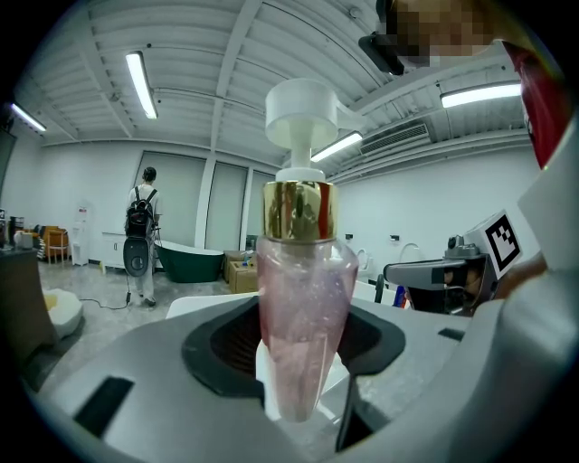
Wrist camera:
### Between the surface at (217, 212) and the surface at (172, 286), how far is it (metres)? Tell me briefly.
Looks like 1.85 m.

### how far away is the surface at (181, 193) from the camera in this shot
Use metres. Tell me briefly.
Depth: 2.49 m.

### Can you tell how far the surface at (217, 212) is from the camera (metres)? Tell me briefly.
Somewhere near 2.98 m.

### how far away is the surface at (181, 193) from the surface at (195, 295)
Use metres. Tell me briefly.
About 2.20 m apart.

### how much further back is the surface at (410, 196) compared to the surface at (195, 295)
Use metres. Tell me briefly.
That's about 0.56 m.

